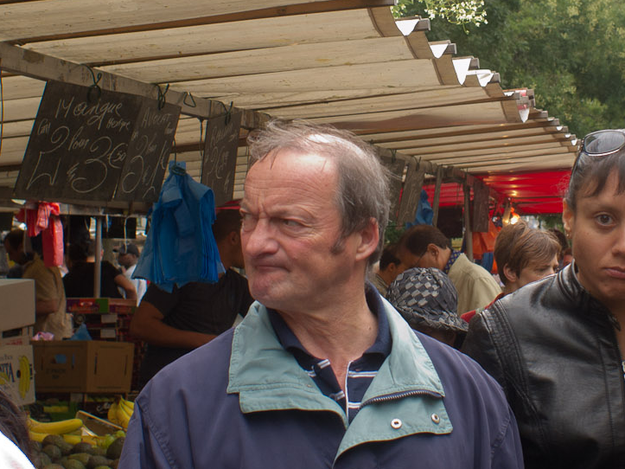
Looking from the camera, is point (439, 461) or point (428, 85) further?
point (428, 85)

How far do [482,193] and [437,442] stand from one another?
11291mm

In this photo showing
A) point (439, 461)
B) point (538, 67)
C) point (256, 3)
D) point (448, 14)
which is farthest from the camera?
point (538, 67)

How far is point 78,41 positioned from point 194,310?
1977 mm

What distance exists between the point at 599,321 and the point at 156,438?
92cm

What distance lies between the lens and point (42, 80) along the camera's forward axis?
17.9 feet

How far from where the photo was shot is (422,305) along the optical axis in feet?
16.7

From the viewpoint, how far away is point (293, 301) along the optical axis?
5.46ft

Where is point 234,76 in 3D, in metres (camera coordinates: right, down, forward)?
(-0.39, -0.81, 5.56)

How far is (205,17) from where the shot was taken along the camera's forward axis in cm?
436

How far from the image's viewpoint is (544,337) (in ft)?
6.66

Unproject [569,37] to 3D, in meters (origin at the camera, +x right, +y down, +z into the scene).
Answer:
(4.84, -3.71, 19.78)

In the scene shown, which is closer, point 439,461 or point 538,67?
point 439,461

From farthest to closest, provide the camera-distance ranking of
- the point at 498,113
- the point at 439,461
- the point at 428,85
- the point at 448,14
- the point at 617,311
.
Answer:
the point at 448,14
the point at 498,113
the point at 428,85
the point at 617,311
the point at 439,461

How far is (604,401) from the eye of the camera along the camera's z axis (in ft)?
6.35

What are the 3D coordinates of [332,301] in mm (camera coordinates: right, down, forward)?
(33, 107, 1711)

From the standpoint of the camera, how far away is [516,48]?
753 inches

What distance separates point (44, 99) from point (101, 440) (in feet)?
7.41

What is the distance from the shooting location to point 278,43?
4805 millimetres

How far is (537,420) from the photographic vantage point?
6.44ft

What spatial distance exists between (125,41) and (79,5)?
2.21 feet

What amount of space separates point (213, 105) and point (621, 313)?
439 cm
